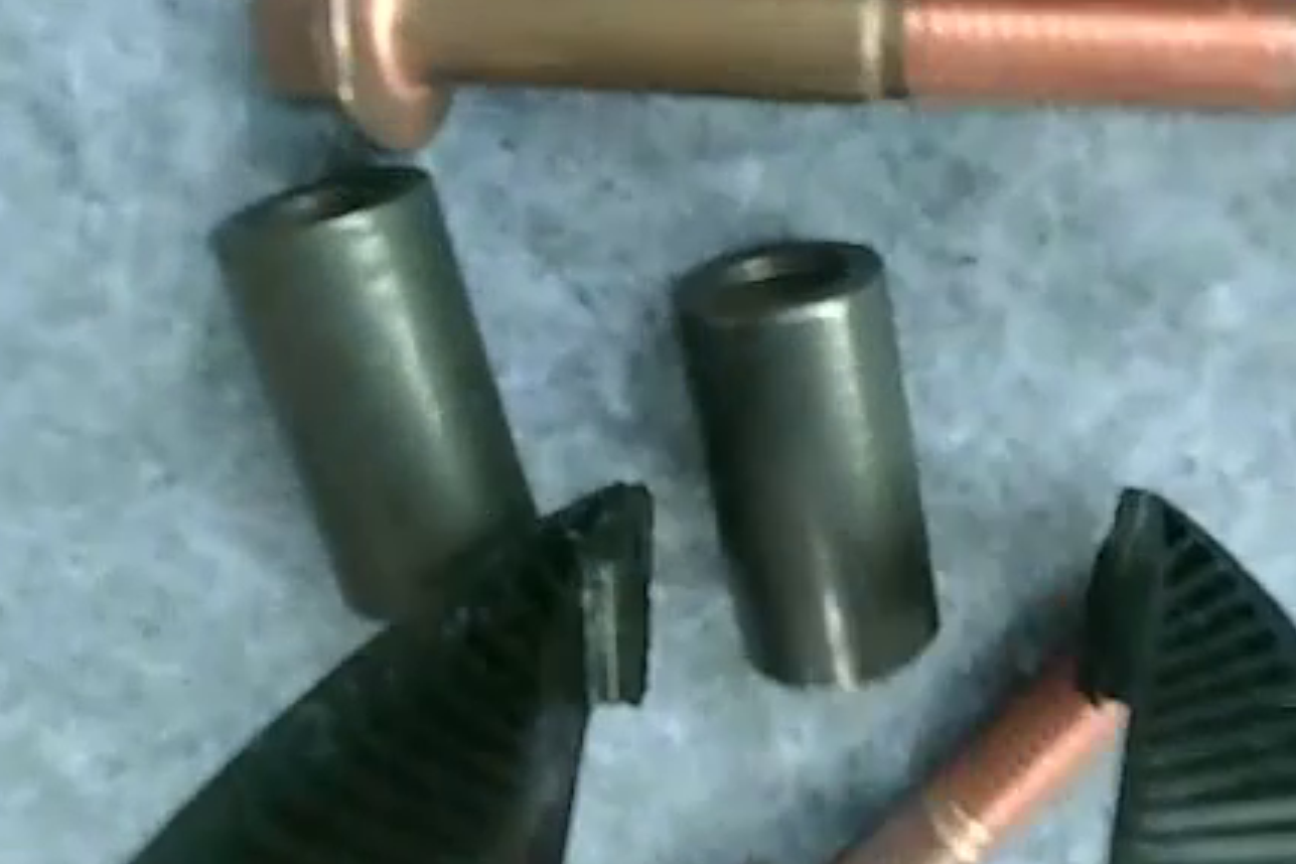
Give me the width of the dark sleeve at <811, 460>, please. [centimetres] Return JSON.
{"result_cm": 1.7}
What's the z-distance of the dark sleeve at <811, 460> from the camera, in centimetres? Return JSON.
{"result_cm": 10.8}
Estimate the distance that separates the dark sleeve at <811, 460> and the bench at <7, 149>. [centimetres] Return JSON.
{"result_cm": 7.3}
How long is the dark sleeve at <811, 460> in actual size, in centimetres? Return JSON.
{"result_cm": 3.8}
